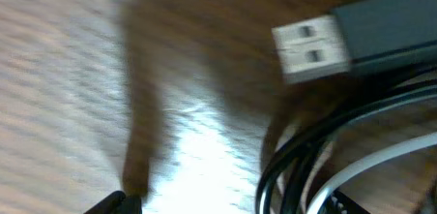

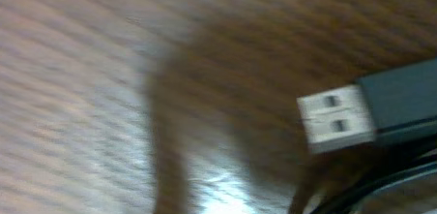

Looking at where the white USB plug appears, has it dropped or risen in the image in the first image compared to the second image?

risen

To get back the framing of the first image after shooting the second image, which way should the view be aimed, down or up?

down

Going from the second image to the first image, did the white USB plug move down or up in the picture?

up

